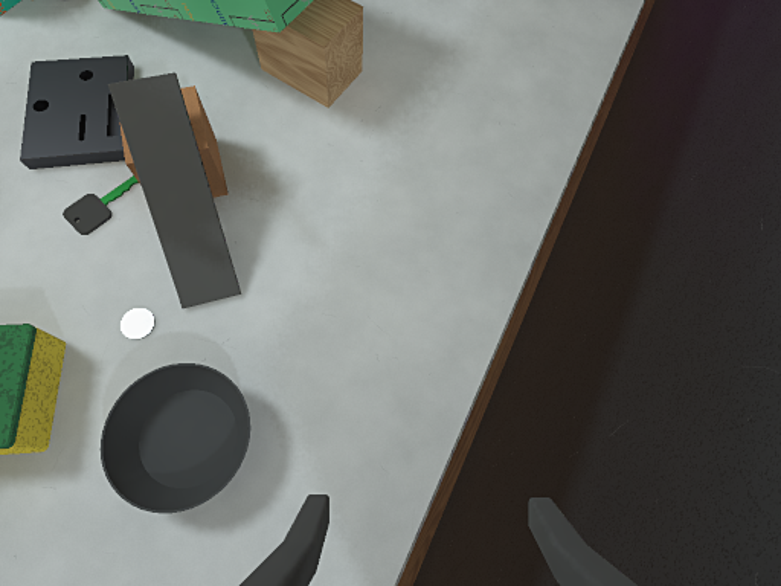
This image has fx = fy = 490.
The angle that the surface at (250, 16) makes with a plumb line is 0 degrees.
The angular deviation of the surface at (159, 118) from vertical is 56 degrees.
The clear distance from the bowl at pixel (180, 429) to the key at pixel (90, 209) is 13 centimetres.
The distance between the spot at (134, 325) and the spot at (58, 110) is 19 centimetres.
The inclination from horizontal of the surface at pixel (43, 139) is 0 degrees.
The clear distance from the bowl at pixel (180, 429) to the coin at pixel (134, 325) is 4 centimetres.
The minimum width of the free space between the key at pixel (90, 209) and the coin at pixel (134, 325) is 7 centimetres.
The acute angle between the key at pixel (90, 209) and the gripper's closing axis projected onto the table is 47 degrees.
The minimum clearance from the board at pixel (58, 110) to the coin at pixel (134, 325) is 13 centimetres.
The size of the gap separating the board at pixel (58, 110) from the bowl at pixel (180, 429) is 18 centimetres.
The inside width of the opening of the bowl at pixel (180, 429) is 8 centimetres.
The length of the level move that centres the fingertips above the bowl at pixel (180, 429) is 13 centimetres.
